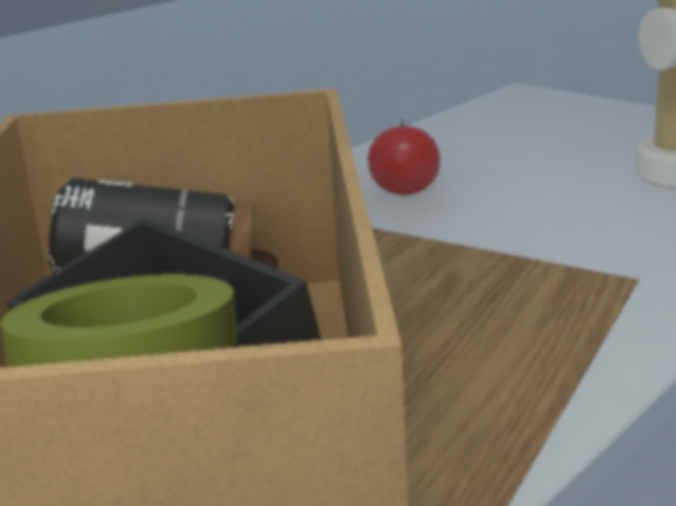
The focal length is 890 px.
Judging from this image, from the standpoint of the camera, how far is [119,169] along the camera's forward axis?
709 millimetres

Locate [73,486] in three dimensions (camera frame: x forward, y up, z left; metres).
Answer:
(0.379, -0.096, 0.110)

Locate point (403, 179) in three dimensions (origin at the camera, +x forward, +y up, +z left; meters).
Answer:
(0.898, 0.075, -0.065)

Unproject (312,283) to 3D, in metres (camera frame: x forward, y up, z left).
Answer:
(0.766, -0.025, 0.022)

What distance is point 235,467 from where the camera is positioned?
1.249ft

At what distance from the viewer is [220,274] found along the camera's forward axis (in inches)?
21.02

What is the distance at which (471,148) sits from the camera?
3.450 feet

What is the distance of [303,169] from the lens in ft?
2.361

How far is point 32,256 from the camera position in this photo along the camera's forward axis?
707 millimetres

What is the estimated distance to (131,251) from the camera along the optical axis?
574mm

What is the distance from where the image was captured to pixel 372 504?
1.292ft

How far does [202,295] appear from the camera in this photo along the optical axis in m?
0.444
